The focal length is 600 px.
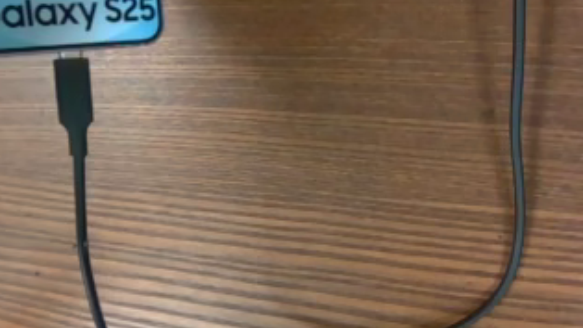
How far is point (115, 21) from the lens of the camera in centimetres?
20.5

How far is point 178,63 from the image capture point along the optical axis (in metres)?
0.298

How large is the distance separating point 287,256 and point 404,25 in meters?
0.119

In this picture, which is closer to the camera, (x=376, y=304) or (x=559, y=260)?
(x=559, y=260)

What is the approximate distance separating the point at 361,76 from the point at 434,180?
55 mm

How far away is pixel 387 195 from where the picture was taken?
28.1cm

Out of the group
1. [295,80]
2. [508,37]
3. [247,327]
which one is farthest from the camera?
[247,327]

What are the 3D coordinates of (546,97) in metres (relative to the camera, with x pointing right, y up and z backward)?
(0.100, 0.026, -0.260)

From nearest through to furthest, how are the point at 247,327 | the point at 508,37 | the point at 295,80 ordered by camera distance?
the point at 508,37, the point at 295,80, the point at 247,327

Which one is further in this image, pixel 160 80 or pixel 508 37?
pixel 160 80

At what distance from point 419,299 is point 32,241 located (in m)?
0.218

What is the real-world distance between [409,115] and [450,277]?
7.4cm

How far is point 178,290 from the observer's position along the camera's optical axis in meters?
0.315

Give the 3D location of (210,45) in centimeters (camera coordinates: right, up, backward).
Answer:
(-4.0, 5.7, -29.2)

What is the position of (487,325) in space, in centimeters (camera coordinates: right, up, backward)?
(8.5, -7.1, -27.8)

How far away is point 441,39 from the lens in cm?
26.7

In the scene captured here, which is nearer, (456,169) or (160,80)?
(456,169)

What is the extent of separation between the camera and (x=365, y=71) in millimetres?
276

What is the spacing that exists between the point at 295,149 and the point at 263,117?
0.021 meters

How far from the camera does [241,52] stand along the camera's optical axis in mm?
289

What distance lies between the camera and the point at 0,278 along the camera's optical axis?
0.347 m

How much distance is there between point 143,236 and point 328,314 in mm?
105

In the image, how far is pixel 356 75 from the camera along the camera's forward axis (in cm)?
27.8
